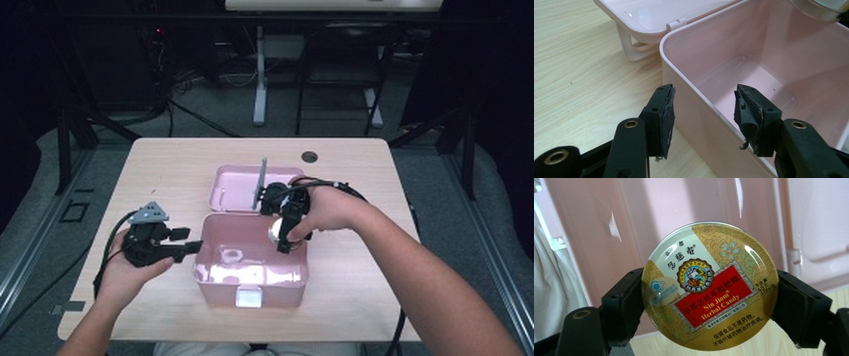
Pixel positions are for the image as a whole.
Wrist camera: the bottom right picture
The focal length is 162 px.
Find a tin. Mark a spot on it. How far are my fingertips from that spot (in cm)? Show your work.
Where the fingertips would meet: pixel (704, 276), depth ~ 11.2 cm
Tin: pixel (708, 285), depth ~ 7.1 cm
Forward = object depth - fingertip depth = 7.1 - 11.2 = -4.1 cm
Right of the fingertips ~ -0.1 cm
Down from the fingertips ~ 0.2 cm
Distance = sqrt(forward**2 + right**2 + down**2) = sqrt((-4.1)**2 + (-0.1)**2 + 0.2**2) = 4.1 cm
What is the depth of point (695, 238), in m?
0.067
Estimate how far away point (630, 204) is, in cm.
23.0
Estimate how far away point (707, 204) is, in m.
0.231
